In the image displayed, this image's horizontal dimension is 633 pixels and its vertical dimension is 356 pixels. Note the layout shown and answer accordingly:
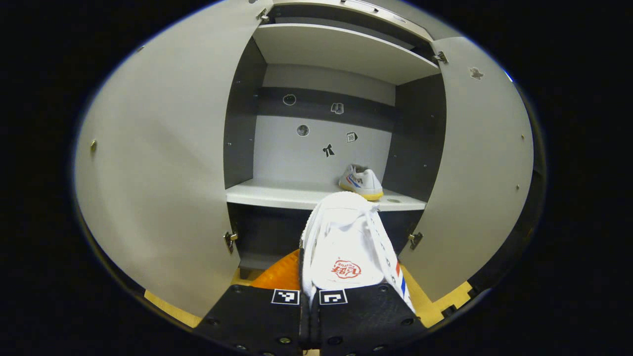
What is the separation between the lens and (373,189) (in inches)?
12.86

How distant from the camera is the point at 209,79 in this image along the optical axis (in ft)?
0.42

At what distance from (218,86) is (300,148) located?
376 millimetres

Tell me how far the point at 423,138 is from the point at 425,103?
4.79 inches

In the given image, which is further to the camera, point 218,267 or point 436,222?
point 436,222

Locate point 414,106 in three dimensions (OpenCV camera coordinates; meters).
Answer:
(0.306, -0.258, 0.366)

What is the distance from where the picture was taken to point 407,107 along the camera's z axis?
1.319 ft

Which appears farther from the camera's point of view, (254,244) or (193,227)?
(254,244)

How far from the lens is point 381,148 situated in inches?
21.71

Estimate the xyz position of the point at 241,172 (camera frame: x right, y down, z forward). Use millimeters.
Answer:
(-191, -22, 379)

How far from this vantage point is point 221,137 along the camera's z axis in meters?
0.22

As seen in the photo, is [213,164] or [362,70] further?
[362,70]

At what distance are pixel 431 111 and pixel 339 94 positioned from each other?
0.30 m

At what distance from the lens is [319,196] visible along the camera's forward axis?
1.135 feet

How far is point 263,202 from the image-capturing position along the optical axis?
280mm

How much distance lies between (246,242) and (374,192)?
376 millimetres

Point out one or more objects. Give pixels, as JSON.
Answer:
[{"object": "held shoe", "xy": [345, 247]}, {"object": "cabinet doors", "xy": [158, 163]}, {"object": "shelf", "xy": [277, 193]}]

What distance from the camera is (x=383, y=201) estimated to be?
329 mm
